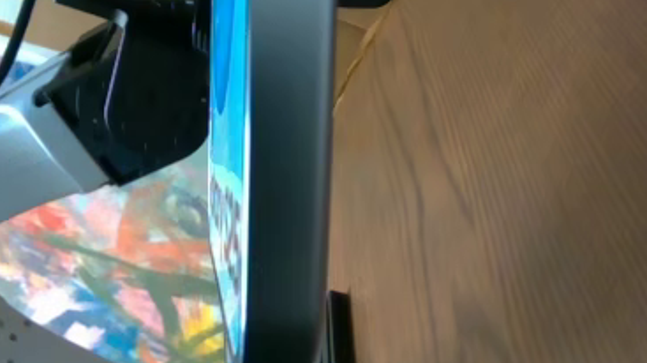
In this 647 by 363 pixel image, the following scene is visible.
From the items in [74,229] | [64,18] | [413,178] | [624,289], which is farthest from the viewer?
[74,229]

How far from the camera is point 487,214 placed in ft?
1.48

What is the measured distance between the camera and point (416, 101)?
63.2 centimetres

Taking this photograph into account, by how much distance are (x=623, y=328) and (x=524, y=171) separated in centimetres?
13.9

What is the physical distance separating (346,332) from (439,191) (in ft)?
0.59

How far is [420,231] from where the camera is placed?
1.761 ft

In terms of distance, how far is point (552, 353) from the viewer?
0.35 m

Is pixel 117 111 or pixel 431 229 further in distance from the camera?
pixel 431 229

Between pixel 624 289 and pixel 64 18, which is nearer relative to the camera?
pixel 624 289

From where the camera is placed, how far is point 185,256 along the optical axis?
1148 mm

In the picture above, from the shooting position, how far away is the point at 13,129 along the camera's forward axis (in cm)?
24.2

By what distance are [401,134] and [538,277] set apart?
286 mm

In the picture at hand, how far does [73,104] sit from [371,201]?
0.46 m

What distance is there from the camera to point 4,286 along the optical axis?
1195mm

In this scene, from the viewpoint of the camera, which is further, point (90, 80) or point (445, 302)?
point (445, 302)

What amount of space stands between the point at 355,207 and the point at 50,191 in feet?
1.55

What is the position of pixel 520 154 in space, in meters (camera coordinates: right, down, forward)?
(0.138, -0.019, 0.437)

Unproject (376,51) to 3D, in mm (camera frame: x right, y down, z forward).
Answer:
(67, -174, 795)

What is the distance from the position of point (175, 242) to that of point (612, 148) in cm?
90.1

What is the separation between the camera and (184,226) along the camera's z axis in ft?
3.58

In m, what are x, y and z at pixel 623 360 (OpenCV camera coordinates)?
(0.146, 0.089, 0.308)

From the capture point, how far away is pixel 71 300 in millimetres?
1236

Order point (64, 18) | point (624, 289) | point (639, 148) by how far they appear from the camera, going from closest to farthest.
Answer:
point (624, 289), point (639, 148), point (64, 18)
